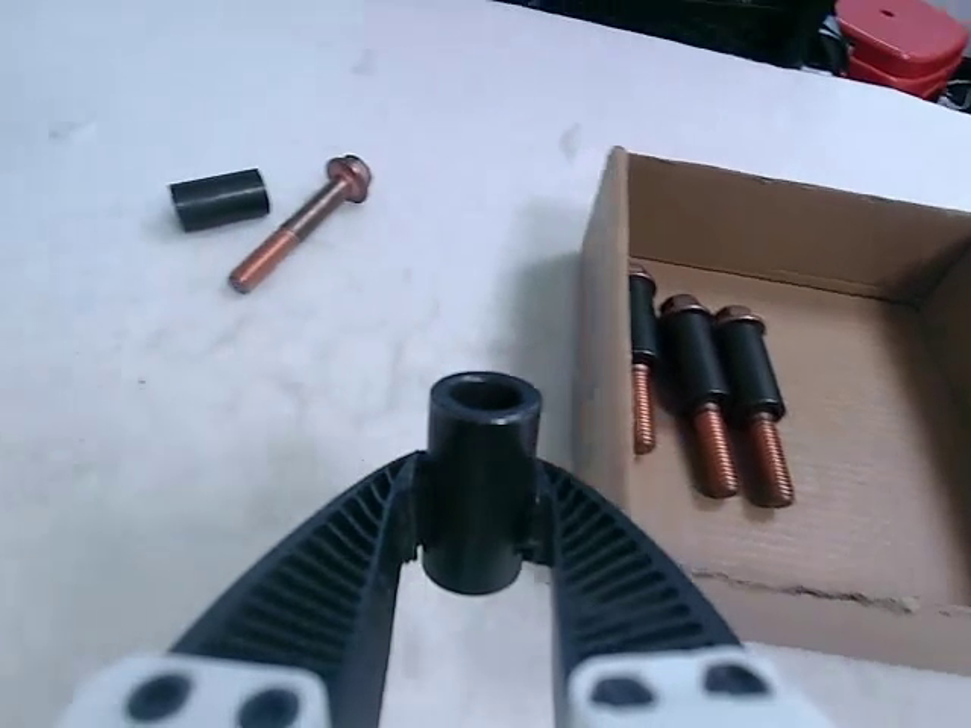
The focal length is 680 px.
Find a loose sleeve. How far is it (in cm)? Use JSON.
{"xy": [220, 199], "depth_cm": 27.3}
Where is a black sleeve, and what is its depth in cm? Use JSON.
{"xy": [481, 483], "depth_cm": 12.0}
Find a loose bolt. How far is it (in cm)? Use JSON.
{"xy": [296, 223], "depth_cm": 27.0}
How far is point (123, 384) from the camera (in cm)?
22.4
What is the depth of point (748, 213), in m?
0.271
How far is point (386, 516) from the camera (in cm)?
11.0
